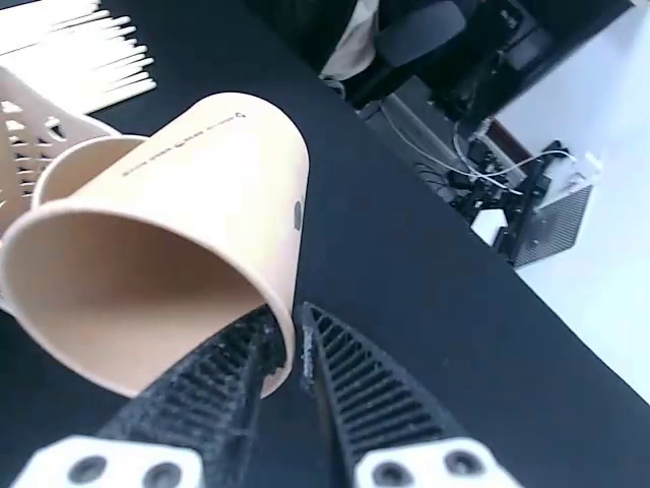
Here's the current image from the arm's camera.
How far does the camera sit from the surface at (x=185, y=413)? Roughly is fine. Answer: roughly 4 inches
the depth at the surface at (x=19, y=197)? Roughly is fine. Answer: roughly 12 inches
Compute the depth of the surface at (x=464, y=400) in camera coordinates. Roughly is fine. Answer: roughly 18 inches
The surface at (x=556, y=168) — depth? Roughly is fine. Answer: roughly 52 inches
